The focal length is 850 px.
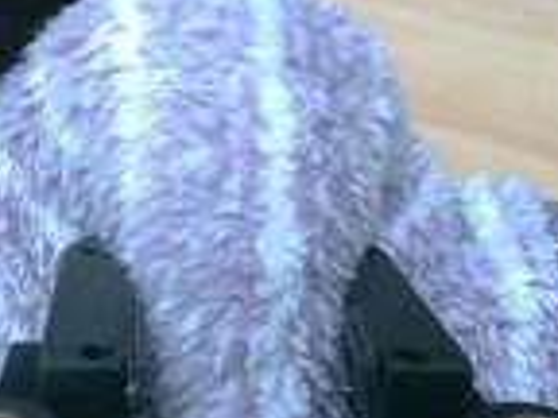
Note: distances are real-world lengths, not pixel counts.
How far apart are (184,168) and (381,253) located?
25mm

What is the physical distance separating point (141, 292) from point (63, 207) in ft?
0.054

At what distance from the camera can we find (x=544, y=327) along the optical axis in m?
0.115

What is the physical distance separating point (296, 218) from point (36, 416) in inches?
1.43

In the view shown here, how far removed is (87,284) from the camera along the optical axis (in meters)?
0.088

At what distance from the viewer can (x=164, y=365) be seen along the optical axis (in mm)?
85

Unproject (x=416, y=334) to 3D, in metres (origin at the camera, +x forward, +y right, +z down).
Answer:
(0.084, 0.013, 0.012)

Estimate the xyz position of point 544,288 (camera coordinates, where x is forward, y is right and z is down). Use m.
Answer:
(0.119, 0.034, 0.011)

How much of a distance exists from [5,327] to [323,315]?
4.0cm

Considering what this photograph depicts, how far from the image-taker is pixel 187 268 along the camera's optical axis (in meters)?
0.089

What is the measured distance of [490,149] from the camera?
25.8 centimetres

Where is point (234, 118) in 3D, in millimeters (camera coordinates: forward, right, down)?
(98, -5, -10)

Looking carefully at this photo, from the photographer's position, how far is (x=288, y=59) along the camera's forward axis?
4.11 inches

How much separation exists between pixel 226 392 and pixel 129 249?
0.021m

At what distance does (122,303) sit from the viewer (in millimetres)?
84

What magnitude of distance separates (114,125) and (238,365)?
0.106 feet

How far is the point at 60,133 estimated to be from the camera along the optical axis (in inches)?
3.90

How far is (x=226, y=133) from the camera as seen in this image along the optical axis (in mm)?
97
